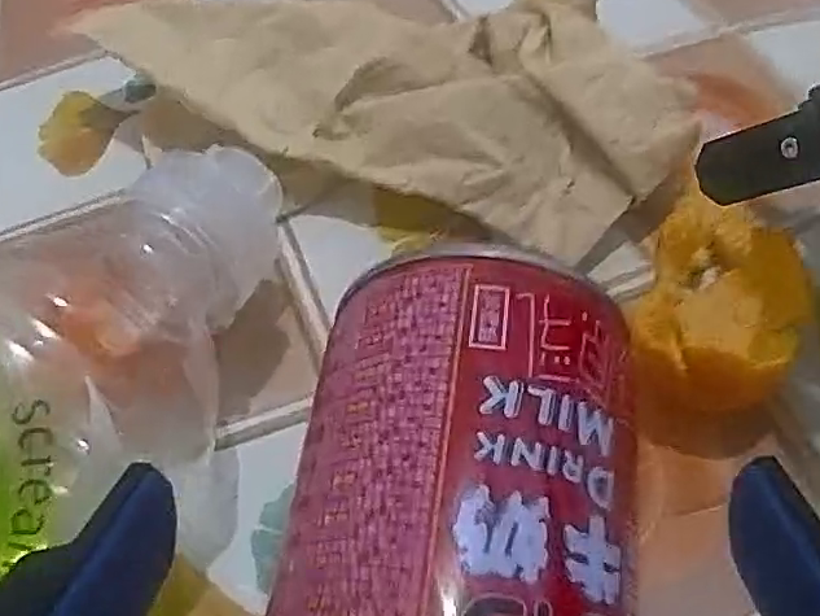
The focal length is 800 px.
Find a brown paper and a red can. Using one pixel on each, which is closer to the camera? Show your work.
Brown paper: at (518, 119), depth ~ 23.3 cm
Red can: at (454, 601), depth ~ 10.4 cm
Comparison: 10.4 < 23.3
Closer: red can
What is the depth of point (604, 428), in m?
0.131
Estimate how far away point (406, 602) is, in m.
0.104
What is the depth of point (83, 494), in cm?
12.6
